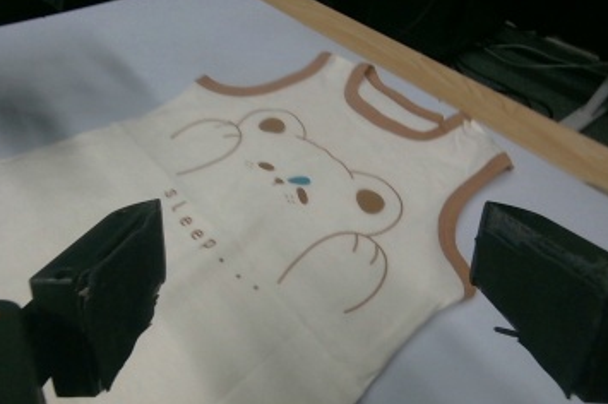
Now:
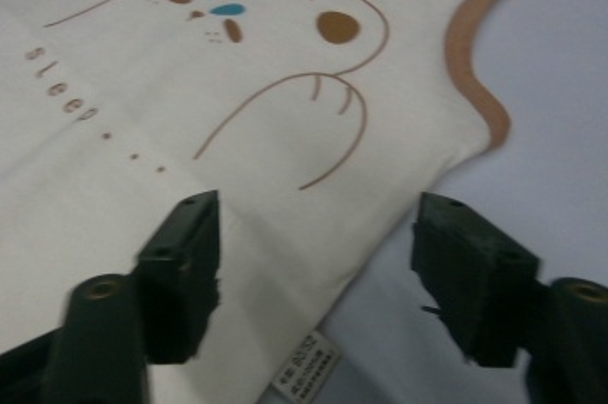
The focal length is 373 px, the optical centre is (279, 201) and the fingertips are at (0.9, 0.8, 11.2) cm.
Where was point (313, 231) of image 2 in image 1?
[353, 341]
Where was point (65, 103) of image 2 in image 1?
[192, 232]
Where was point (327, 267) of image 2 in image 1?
[362, 366]
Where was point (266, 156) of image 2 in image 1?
[323, 287]
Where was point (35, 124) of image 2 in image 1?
[173, 244]
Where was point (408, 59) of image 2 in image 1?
[414, 231]
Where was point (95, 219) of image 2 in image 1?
[214, 317]
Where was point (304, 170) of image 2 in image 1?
[347, 299]
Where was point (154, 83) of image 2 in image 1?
[251, 226]
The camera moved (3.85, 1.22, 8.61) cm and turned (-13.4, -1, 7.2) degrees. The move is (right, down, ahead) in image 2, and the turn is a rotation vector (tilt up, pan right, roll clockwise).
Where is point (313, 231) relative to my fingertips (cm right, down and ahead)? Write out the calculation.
In image 1: (353, 341)
Lens distortion: small
Without the rotation = (353, 341) rotated by (13.4, 1, -7.2) degrees = (366, 238)
Shift in x = 366 − 313 = 53 px
Pixels from centre = 366 − 279 = 87 px
Depth = (focal length × move right − pixels from centre × move ahead) ÷ shift = (373 × 3.85 − 87 × 8.61) ÷ 53 = (1436.05 − 749.07) ÷ 53 = 686.98 ÷ 53 = 13.0 cm
Right of the camera = (x − centre x) × depth ÷ focal length = (313 − 279) × 13.0 ÷ 373 = 1.2 cm
Down from the camera = (y − centre y) × depth ÷ focal length = (231 − 201) × 13.0 ÷ 373 = 1.0 cm
From the fingertips = (right, down, depth) − fingertips = (1.2, 1.0, 13.0) − (0.9, 0.8, 11.2) = (0.3, 0.2, 1.8) cm
Between the fingers? no
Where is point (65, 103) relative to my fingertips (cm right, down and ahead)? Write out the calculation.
In image 1: (192, 232)
Lens distortion: small
Without the rotation = (192, 232) rotated by (13.4, 1, -7.2) degrees = (198, 155)
Shift in x = 198 − 65 = 133 px
Pixels from centre = 198 − 279 = -81 px
Depth = (focal length × move right − pixels from centre × move ahead) ÷ shift = (373 × 3.85 − (-81) × 8.61) ÷ 133 = (1436.05 − (-697.41)) ÷ 133 = 2133.46 ÷ 133 = 16.0 cm
Right of the camera = (x − centre x) × depth ÷ focal length = (65 − 279) × 16.0 ÷ 373 = -9.2 cm
Down from the camera = (y − centre y) × depth ÷ focal length = (103 − 201) × 16.0 ÷ 373 = -4.2 cm
From the fingertips = (right, down, depth) − fingertips = (-9.2, -4.2, 16.0) − (0.9, 0.8, 11.2) = (-10.1, -5.0, 4.8) cm
Between the fingers? no
